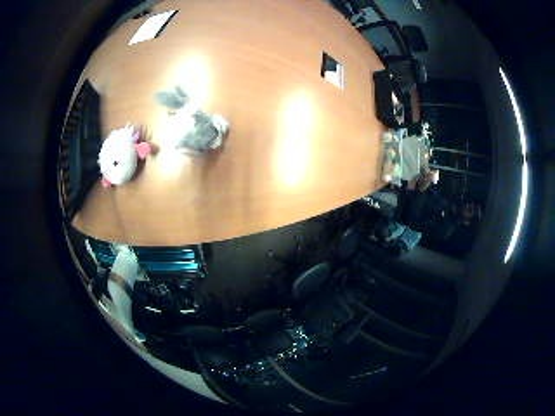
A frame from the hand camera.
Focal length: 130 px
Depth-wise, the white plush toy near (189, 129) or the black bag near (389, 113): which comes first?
The white plush toy

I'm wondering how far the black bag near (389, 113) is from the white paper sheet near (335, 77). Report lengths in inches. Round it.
~20 in

